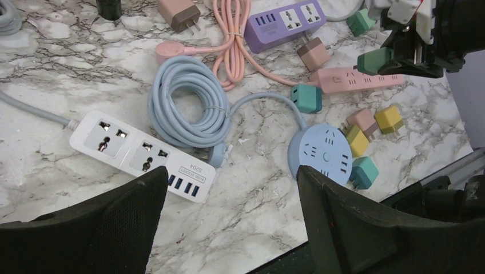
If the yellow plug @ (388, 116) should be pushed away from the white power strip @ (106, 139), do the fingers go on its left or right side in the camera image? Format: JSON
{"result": "left"}
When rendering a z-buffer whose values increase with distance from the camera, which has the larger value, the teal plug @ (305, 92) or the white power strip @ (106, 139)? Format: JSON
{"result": "the teal plug"}
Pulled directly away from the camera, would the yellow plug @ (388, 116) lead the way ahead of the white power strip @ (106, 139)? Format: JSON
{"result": "yes"}
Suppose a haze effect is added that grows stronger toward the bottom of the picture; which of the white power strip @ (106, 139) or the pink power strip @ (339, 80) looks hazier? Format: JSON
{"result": "the white power strip"}
